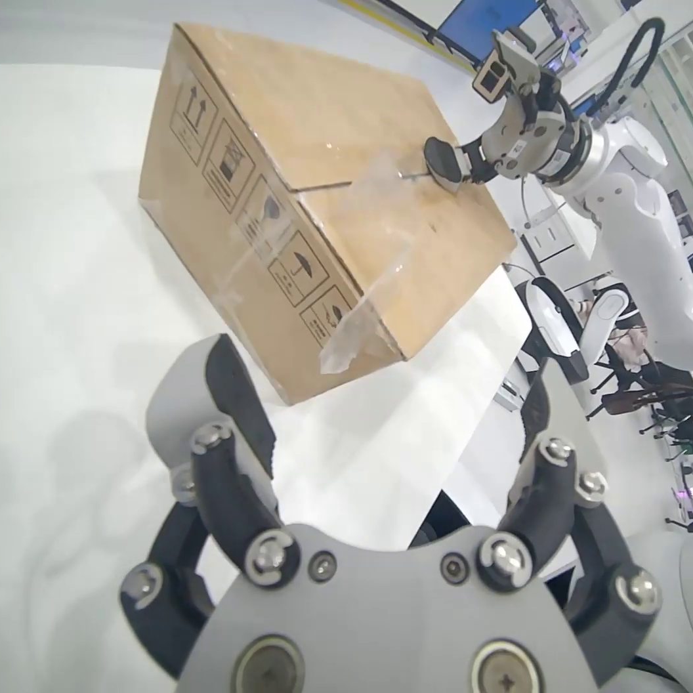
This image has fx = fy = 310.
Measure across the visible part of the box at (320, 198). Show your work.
Actual span ~ 23.4 cm
Edges: (197, 24), (425, 346)
Span in the image = sqrt((425 - 197)**2 + (346 - 24)**2) = 395 px
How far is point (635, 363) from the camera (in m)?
2.23
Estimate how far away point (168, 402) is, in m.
0.08
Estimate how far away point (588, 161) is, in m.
0.32
